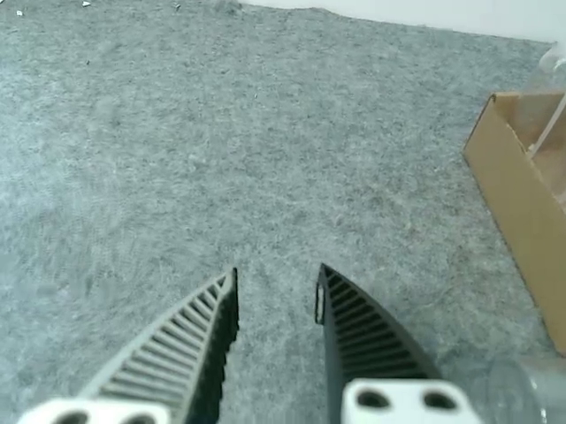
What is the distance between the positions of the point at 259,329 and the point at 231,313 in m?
0.115

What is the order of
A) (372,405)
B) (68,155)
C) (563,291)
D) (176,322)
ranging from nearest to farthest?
(372,405)
(176,322)
(563,291)
(68,155)

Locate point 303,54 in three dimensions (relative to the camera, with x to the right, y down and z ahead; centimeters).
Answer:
(2.0, -15.4, 38.1)

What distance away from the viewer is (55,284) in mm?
244

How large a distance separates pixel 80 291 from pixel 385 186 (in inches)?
8.30

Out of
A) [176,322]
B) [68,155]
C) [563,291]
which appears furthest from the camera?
[68,155]

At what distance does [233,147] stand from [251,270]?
0.106 m

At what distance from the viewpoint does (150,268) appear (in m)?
0.250

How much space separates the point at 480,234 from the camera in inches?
10.40

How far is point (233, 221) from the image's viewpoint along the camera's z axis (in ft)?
0.882

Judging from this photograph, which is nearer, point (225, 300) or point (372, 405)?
point (372, 405)

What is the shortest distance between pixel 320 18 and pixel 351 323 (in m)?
0.388

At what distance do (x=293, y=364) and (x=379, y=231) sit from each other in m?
0.102

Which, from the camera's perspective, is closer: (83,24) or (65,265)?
(65,265)

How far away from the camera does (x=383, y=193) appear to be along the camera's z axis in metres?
0.282

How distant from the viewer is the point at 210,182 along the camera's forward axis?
28.8 cm

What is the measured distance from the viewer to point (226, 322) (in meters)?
0.113

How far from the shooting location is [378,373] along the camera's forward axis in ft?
0.276

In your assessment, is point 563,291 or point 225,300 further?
point 563,291

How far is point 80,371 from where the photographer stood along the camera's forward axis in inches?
8.47

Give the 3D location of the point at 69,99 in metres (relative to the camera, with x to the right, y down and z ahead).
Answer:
(-0.181, -0.099, 0.340)

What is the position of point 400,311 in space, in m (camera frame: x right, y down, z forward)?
(0.068, 0.056, 0.232)
